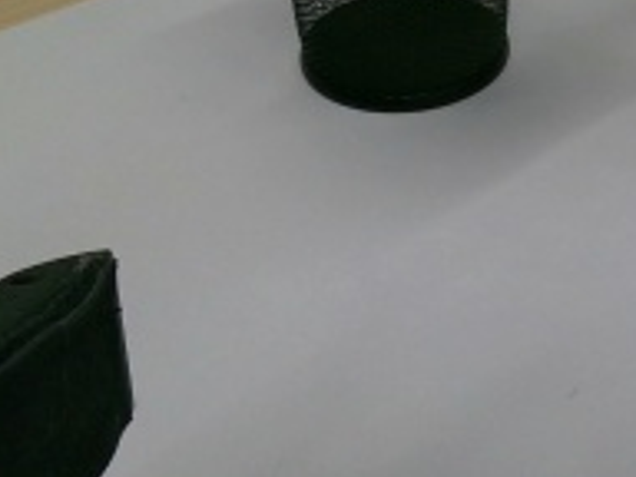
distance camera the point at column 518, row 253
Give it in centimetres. The depth is 20.8 centimetres.
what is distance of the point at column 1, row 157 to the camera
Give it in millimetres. I'd estimate 281 millimetres.
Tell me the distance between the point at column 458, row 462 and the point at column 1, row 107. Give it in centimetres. I get 23.4 centimetres.
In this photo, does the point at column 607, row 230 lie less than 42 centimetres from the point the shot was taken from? yes
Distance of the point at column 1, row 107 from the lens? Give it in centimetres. Roughly 30.6 centimetres.
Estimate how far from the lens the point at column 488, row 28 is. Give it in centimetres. I'd say 25.7 centimetres.
